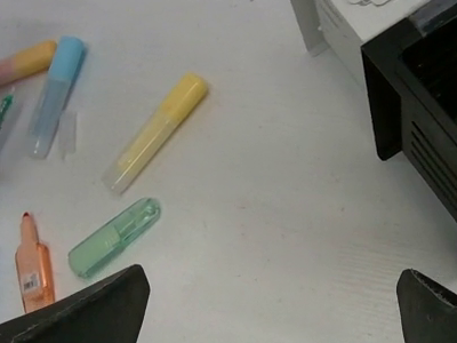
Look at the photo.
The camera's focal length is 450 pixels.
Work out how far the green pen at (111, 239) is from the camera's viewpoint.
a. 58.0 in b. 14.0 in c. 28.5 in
b. 14.0 in
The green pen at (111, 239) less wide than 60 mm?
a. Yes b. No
a. Yes
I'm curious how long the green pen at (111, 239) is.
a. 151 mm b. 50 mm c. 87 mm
c. 87 mm
